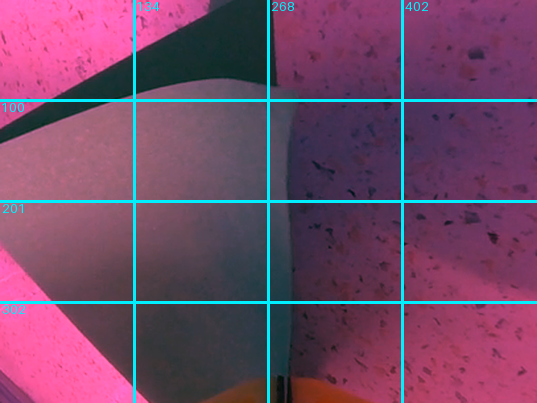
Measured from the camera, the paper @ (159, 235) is 12.4 centimetres away.
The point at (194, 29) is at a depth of 11.4 centimetres.
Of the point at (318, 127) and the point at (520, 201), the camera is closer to the point at (520, 201).
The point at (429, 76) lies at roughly 9.9 centimetres from the camera.
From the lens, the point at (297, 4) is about 11.4 centimetres away.
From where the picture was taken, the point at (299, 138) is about 12.7 centimetres away.
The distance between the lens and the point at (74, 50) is 18.8 centimetres.
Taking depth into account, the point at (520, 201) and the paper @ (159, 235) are 7.9 centimetres apart.
